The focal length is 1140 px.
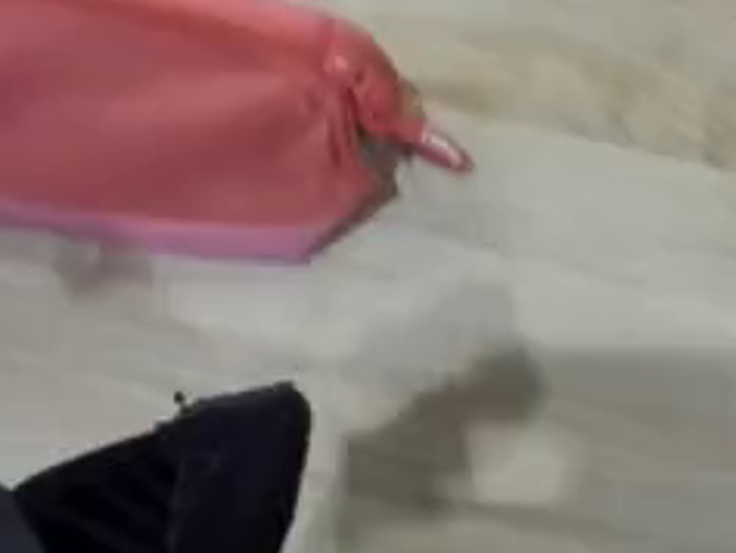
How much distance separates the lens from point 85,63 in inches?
13.20

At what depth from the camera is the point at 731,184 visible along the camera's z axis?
1.255ft

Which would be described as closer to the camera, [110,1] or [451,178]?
[110,1]

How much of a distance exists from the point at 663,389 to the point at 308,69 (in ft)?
0.515

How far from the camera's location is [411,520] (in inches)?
14.85

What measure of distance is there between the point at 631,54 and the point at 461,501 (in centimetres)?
16.5

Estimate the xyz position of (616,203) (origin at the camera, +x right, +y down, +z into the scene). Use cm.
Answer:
(8.5, -2.5, 38.5)

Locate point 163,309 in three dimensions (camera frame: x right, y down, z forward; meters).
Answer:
(-0.066, 0.011, 0.393)

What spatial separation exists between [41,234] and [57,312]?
0.026m

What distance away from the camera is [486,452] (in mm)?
378

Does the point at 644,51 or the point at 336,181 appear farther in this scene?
the point at 644,51

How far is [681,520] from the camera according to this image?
369 mm

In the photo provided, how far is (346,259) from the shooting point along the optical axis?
0.390 metres

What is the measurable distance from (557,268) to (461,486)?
0.080 metres

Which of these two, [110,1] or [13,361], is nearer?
[110,1]

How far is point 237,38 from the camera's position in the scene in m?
0.326

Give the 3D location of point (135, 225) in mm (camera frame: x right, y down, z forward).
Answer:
(-71, -16, 373)

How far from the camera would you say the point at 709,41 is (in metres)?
0.390

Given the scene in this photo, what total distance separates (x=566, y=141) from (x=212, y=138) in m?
0.120

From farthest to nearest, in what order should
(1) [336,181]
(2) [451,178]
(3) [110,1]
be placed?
(2) [451,178] > (1) [336,181] > (3) [110,1]

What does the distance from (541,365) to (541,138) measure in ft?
0.257

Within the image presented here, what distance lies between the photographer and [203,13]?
12.69 inches

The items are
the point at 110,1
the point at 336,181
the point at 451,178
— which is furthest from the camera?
the point at 451,178
